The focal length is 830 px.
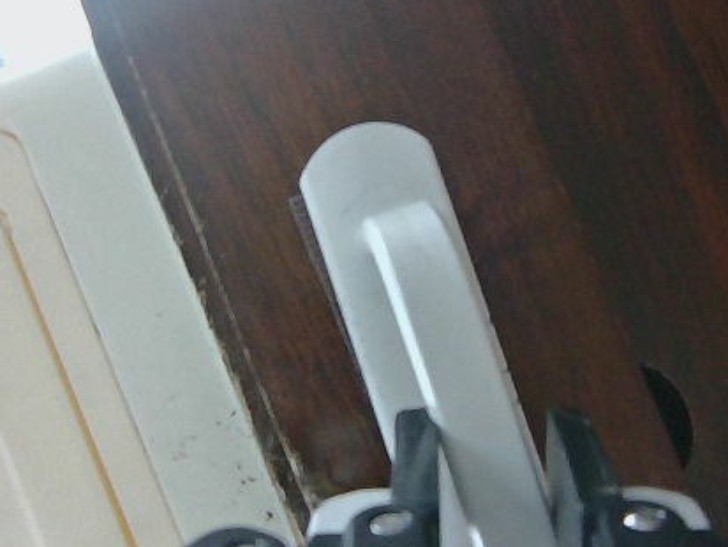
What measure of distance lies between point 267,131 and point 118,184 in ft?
0.23

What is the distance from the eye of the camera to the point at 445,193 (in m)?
0.17

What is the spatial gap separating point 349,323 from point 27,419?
0.372ft

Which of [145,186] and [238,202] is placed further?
[145,186]

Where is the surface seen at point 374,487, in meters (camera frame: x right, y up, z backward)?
(0.002, -0.046, -0.180)

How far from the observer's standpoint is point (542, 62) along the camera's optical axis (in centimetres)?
22.7

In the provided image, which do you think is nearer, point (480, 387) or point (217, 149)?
point (480, 387)

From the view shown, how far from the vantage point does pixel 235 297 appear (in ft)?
0.60

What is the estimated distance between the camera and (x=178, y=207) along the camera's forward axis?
0.599 feet

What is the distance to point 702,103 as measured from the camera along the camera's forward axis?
227mm

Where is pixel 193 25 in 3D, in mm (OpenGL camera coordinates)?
(-36, 53, -178)

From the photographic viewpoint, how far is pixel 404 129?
0.546 feet

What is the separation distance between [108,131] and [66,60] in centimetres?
2.2

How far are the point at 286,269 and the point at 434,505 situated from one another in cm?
7.8

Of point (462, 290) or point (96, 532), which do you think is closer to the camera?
point (462, 290)

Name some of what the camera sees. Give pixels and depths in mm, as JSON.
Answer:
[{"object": "white handle", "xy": [406, 254], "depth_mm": 153}]

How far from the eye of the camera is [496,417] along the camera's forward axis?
149mm

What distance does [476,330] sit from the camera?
5.96 inches
